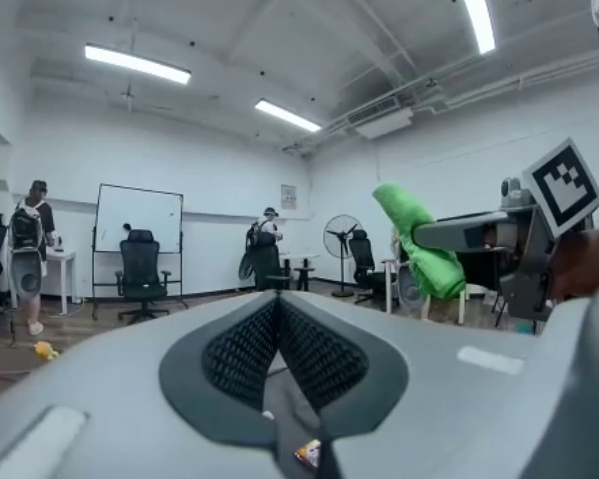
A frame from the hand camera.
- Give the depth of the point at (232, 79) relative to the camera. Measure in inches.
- Close to 87.6 inches.
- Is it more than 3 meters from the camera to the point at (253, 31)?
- No
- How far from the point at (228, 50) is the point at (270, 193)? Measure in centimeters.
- Estimated: 271.4 centimeters.
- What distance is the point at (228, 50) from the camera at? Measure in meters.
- 1.753 meters from the camera.
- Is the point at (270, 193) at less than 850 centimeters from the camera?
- Yes
